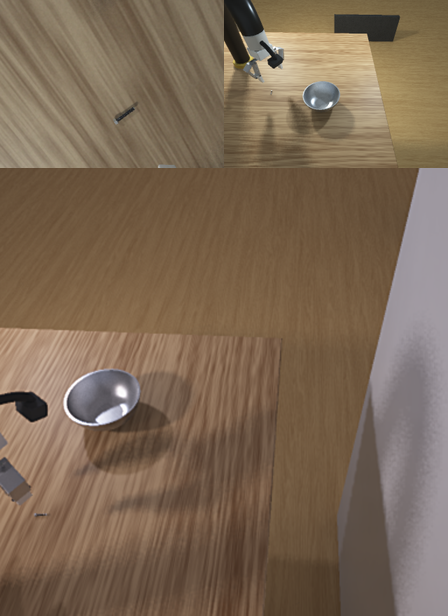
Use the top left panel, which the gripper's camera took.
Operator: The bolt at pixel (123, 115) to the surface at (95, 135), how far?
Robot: approx. 3.0 cm
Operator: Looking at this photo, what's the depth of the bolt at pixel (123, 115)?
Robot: approx. 17.8 cm
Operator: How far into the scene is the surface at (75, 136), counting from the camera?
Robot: approx. 18.5 cm
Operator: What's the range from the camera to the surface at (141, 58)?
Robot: approx. 17.1 cm
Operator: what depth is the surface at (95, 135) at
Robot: approx. 18.5 cm
